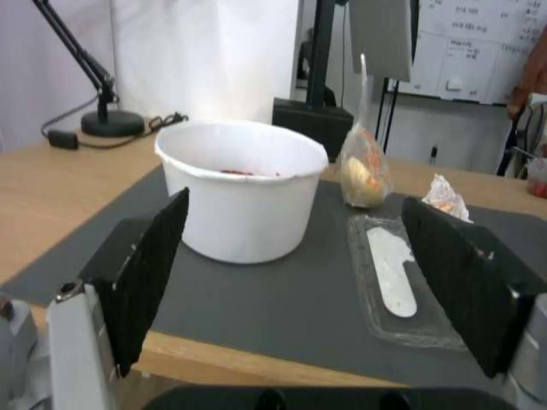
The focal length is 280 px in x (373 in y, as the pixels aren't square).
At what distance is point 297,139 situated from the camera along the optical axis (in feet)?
1.400

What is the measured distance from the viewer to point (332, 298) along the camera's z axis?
31.1 cm

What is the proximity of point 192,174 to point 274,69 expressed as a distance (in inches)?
25.17

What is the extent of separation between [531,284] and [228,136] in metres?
0.436

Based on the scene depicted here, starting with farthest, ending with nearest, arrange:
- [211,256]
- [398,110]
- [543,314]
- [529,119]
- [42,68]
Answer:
[398,110], [529,119], [42,68], [211,256], [543,314]

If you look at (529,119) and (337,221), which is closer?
(337,221)

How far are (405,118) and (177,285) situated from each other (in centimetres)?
308.1

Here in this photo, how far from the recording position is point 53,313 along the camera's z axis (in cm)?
6.6

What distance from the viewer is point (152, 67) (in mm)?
875

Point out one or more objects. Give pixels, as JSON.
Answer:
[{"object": "knotted clear bag", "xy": [363, 173]}, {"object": "open clear clamshell", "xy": [394, 274]}]

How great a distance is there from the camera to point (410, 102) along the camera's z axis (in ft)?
9.281

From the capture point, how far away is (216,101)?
0.883m

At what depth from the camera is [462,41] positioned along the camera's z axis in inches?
99.33

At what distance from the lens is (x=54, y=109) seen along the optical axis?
0.899 metres

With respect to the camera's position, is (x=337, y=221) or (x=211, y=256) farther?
(x=337, y=221)

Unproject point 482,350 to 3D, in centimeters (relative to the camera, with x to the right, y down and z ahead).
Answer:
(6.3, 3.3, 8.2)

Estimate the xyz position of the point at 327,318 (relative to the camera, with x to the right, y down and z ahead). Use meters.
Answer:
(0.057, 0.087, 0.286)

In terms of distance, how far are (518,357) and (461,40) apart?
319.2 centimetres
